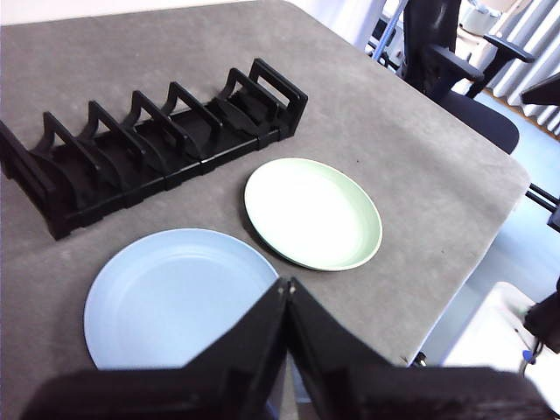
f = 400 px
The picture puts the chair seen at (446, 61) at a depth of one hundred thirty-four centimetres.
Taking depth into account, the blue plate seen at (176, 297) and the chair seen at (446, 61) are one hundred twenty-seven centimetres apart.
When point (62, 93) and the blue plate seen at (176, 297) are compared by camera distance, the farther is point (62, 93).
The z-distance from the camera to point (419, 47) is one hundred fifty-one centimetres.
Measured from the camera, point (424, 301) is fifty-three centimetres away.
